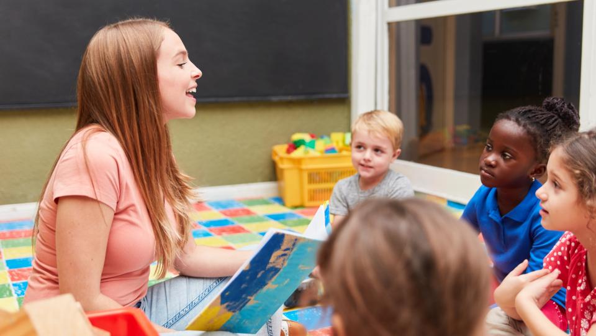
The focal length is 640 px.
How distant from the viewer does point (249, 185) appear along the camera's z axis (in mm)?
3842

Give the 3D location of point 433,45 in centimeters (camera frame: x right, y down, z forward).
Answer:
(75, -68, 356)

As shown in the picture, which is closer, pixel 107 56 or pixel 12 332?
pixel 12 332

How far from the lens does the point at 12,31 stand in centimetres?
317

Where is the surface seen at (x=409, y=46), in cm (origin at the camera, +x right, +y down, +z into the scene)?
(64, -69, 366)

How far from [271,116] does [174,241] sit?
2.42 metres

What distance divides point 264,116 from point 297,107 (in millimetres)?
211

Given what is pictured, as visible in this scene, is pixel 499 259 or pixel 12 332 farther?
pixel 499 259

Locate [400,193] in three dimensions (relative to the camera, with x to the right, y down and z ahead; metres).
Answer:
(0.39, 0.10, 2.43)

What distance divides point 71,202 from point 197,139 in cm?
249

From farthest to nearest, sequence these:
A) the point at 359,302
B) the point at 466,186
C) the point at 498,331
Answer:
the point at 466,186 → the point at 498,331 → the point at 359,302

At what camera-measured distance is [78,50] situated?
3318 millimetres

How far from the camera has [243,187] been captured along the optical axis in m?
3.82

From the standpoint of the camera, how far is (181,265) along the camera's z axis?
1.60 meters

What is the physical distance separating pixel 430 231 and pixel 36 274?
0.94 metres

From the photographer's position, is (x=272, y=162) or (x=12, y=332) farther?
(x=272, y=162)

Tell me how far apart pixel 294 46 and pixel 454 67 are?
925mm

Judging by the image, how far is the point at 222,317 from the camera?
1.17m

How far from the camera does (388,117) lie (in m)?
2.55

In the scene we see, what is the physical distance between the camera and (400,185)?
2.48 m

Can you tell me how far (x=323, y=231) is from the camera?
1.38 m

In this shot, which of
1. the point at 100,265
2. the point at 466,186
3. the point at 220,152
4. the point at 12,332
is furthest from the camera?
the point at 220,152

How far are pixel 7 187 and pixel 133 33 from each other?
229 cm
